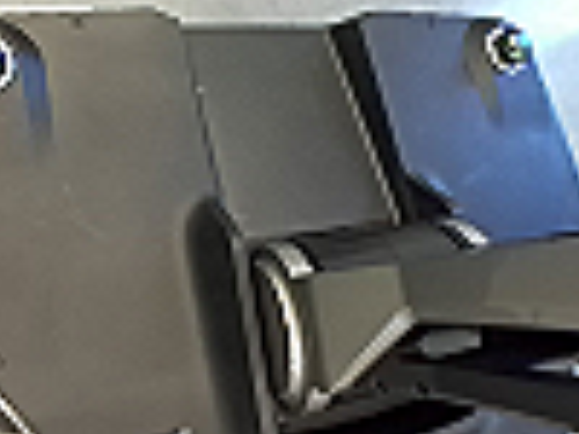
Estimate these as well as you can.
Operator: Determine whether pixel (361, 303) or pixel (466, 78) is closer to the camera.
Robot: pixel (361, 303)
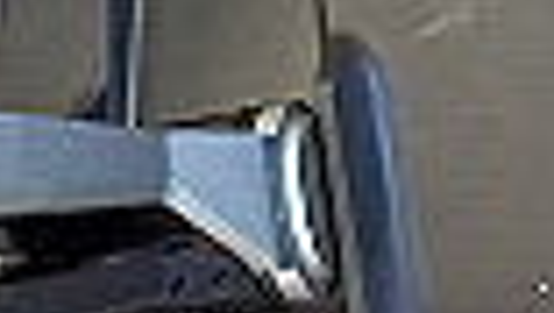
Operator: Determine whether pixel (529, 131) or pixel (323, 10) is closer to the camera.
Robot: pixel (529, 131)
